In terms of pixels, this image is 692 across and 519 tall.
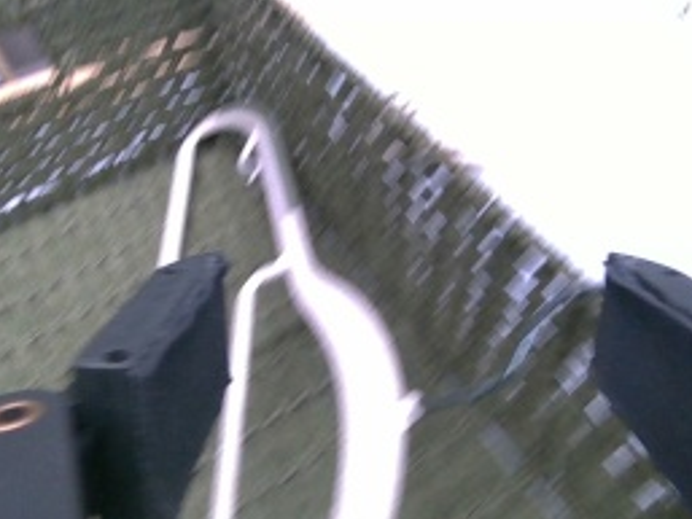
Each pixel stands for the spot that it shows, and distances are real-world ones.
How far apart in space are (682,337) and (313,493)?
0.597 ft

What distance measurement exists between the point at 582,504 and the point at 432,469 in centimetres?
5.7

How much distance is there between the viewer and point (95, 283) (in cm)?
29.4

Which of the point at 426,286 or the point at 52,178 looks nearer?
the point at 426,286

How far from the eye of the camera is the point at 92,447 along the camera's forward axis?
7.0cm

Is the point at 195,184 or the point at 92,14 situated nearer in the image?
the point at 92,14

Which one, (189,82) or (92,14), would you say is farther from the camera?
(189,82)

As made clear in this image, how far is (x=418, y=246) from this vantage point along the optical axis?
0.224m

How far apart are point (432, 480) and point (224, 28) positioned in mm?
239

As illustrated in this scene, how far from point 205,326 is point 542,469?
18.2cm

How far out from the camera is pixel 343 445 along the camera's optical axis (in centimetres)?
24.2

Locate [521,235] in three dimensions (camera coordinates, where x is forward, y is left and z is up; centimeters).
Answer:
(16.5, -5.0, 0.7)

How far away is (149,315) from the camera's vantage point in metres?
0.081

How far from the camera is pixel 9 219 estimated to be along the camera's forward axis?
1.050 feet

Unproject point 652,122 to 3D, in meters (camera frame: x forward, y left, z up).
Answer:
(0.356, -0.189, 0.084)

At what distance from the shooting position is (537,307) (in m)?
0.176

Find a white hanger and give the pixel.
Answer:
(364, 358)

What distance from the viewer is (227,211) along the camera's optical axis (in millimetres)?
319
